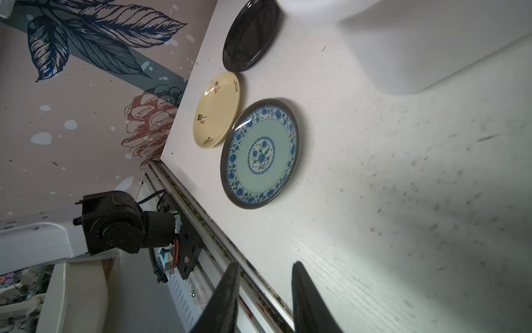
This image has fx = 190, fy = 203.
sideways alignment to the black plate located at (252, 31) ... 21 millimeters left.
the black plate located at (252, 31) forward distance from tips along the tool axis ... 379 millimeters.
